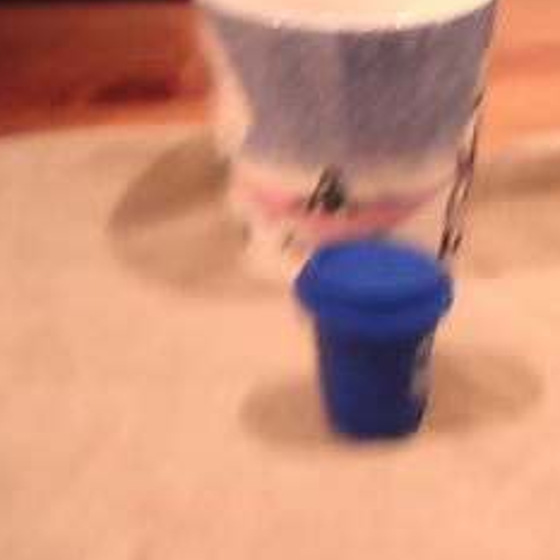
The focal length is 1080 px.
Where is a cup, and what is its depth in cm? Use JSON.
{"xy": [347, 39], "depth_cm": 26.2}
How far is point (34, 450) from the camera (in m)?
0.244
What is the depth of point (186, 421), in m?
0.257
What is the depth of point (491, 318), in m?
0.302
